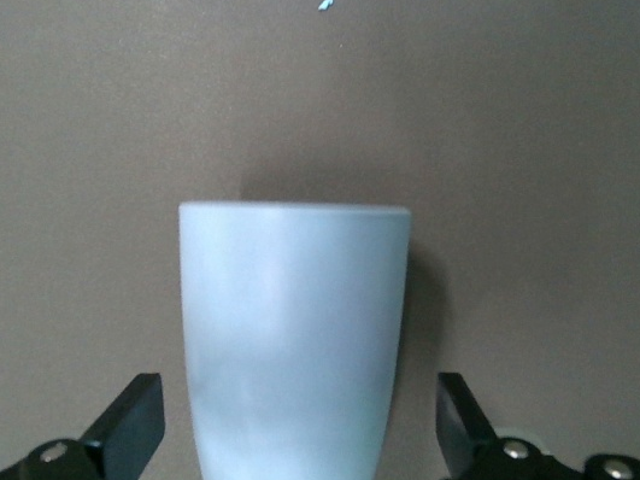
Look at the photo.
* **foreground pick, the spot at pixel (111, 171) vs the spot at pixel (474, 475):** The spot at pixel (474, 475)
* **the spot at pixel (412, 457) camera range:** 193 mm
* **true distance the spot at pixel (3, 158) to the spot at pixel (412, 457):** 224 mm
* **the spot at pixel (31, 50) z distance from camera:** 215 mm
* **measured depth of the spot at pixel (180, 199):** 206 mm
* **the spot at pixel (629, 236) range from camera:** 194 mm
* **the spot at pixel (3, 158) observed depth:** 212 mm
